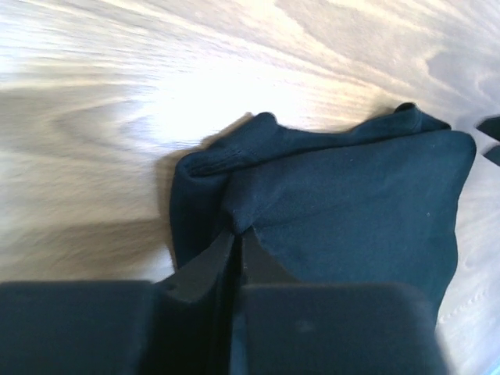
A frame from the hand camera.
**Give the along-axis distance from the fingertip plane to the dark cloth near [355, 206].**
Around 4.7 centimetres forward.

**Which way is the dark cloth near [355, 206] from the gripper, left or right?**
Easy: right.

